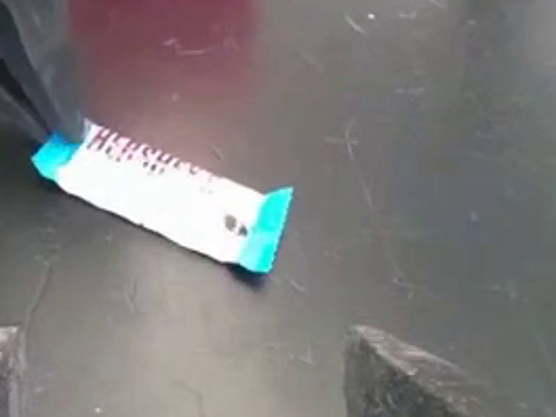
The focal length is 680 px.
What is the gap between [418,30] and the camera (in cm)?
32.7

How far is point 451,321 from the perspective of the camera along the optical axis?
24.8 centimetres

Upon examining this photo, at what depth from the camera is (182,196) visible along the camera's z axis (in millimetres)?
253

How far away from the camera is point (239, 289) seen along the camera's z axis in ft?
0.78

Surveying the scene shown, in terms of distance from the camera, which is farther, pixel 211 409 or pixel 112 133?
pixel 112 133

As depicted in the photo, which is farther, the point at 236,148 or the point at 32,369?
the point at 236,148

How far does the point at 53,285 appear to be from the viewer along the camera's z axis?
0.23 meters

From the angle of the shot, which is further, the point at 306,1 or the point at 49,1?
the point at 306,1

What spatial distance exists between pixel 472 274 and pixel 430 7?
137mm

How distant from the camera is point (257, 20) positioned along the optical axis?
315 millimetres

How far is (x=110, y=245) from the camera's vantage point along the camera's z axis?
0.24 m

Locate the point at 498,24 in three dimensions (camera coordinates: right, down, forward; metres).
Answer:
(0.094, -0.081, 0.338)

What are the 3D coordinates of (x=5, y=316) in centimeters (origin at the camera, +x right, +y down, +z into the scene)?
(-9.1, 3.6, 21.5)

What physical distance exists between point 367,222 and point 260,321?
0.192 ft

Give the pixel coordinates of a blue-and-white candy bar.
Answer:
(165, 196)

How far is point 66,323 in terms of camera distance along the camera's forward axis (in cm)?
21.9

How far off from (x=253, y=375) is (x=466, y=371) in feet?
0.23

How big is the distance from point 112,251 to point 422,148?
13.0cm
